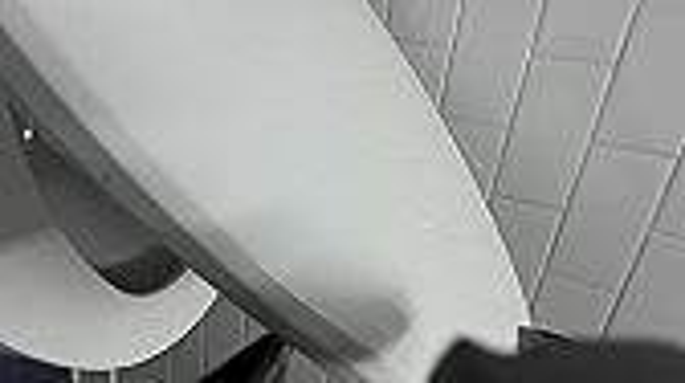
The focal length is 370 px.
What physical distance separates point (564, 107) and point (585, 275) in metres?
0.196

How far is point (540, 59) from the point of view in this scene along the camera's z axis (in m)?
0.393

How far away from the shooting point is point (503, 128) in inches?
16.74

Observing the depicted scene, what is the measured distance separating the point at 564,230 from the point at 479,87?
19.5 cm

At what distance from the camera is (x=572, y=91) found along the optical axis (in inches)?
15.27

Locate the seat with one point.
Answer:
(71, 315)

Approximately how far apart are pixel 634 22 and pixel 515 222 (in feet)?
0.753

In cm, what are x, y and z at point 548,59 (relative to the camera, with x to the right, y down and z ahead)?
(22.6, -15.3, 38.9)

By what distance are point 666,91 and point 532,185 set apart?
14.8 cm

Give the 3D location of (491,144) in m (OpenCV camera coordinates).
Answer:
(0.183, -0.068, 0.434)

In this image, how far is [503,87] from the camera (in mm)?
415

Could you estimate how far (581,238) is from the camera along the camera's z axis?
1.381 feet

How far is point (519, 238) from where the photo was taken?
44.1 cm

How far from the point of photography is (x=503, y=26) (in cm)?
40.0

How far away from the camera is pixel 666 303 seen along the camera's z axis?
1.296 feet
